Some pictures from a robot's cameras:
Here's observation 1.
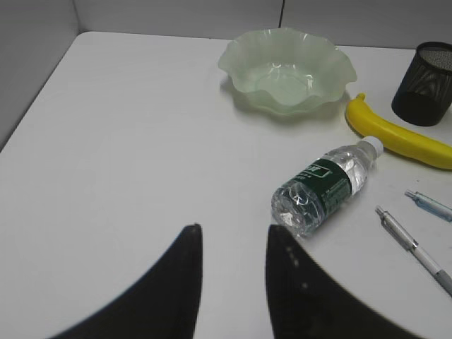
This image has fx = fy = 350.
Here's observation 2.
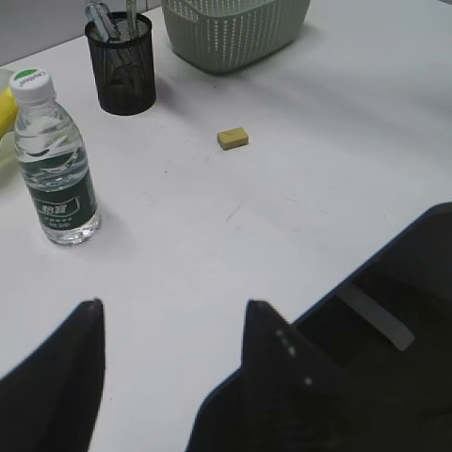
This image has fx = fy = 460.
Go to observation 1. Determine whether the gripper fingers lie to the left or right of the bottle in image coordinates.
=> Left
